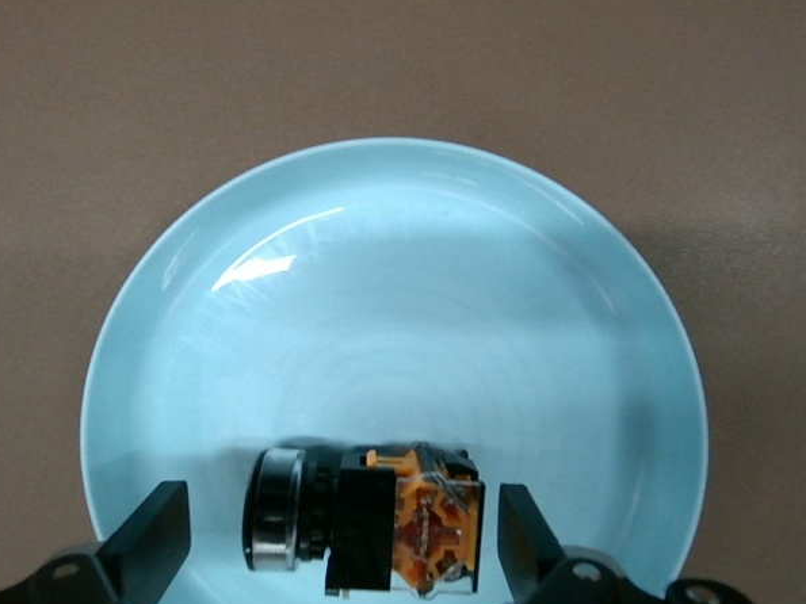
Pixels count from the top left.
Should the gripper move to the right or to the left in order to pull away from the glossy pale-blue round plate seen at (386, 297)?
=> Left.
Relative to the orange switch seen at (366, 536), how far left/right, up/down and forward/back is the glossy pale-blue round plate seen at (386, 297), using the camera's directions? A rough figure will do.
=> Right by 0 inches, up by 3 inches and forward by 1 inch.
